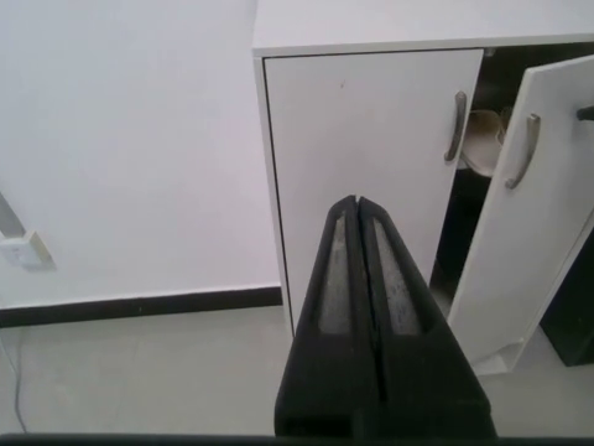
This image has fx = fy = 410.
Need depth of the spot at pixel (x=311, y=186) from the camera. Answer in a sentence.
Relative to the camera, the spot at pixel (x=311, y=186) sits at a depth of 17.5 inches.
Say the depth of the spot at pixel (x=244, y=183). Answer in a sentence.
The spot at pixel (x=244, y=183) is at a depth of 28.7 inches.
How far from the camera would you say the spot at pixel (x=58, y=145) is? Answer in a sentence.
The spot at pixel (x=58, y=145) lies at roughly 26.2 inches from the camera.
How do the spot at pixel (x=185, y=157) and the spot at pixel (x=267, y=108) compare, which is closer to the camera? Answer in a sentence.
Of the spot at pixel (x=185, y=157) and the spot at pixel (x=267, y=108), the lower depth value goes to the spot at pixel (x=267, y=108).
